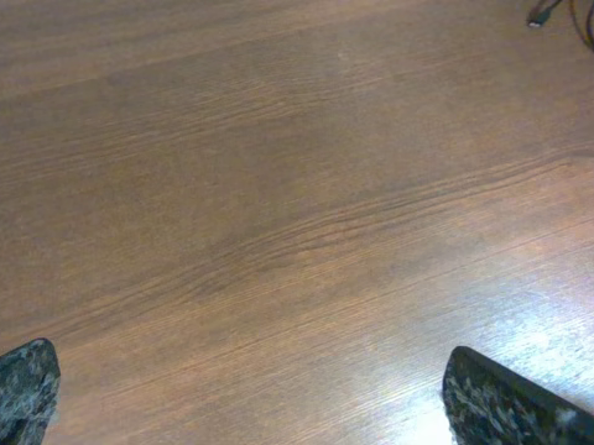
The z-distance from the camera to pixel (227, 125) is 46.0 centimetres.
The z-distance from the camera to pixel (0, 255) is 37.4 centimetres.
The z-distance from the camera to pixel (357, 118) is 49.9 centimetres.
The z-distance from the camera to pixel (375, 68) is 52.2 centimetres.
